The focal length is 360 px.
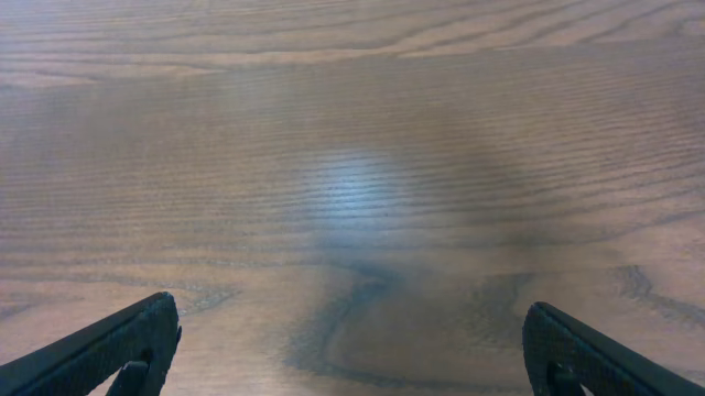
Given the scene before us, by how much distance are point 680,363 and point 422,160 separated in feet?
0.53

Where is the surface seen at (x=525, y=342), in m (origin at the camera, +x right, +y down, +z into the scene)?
(0.048, 0.039, 0.095)

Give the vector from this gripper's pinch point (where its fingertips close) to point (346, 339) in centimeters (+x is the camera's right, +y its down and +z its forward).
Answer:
(-0.1, 3.7, 8.5)

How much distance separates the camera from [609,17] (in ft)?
0.97

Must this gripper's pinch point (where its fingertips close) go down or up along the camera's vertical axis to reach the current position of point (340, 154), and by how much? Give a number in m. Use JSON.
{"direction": "up", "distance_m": 0.063}

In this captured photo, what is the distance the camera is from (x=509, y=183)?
220 mm

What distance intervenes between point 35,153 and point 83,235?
0.09 m

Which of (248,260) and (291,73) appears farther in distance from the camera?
(291,73)

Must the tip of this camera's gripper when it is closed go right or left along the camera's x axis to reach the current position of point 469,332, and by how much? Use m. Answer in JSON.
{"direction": "right", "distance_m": 0.060}

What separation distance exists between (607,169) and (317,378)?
0.692 feet

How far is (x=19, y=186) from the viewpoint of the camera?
24.0 centimetres

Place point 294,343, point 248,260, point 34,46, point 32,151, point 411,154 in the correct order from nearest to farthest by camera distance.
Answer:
1. point 294,343
2. point 248,260
3. point 411,154
4. point 32,151
5. point 34,46

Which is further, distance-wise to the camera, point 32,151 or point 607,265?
point 32,151

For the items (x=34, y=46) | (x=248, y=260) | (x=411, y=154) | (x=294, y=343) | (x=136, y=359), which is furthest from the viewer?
(x=34, y=46)

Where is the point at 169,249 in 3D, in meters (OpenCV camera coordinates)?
(-0.107, 0.031, 0.210)

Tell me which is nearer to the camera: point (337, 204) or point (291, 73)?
point (337, 204)

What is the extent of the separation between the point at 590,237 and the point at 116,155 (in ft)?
1.01

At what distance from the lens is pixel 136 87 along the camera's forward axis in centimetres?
28.4

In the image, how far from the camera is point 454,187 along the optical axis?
0.724 feet

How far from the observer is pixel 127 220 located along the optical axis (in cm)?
22.2

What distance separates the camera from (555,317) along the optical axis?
83 millimetres

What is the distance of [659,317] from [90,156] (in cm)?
35.6

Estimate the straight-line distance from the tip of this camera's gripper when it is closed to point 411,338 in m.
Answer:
0.10

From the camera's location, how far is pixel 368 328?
0.18 meters

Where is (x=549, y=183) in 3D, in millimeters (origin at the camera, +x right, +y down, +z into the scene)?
(123, -8, 219)

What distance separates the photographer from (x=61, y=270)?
20.7 centimetres

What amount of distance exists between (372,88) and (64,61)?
0.27m
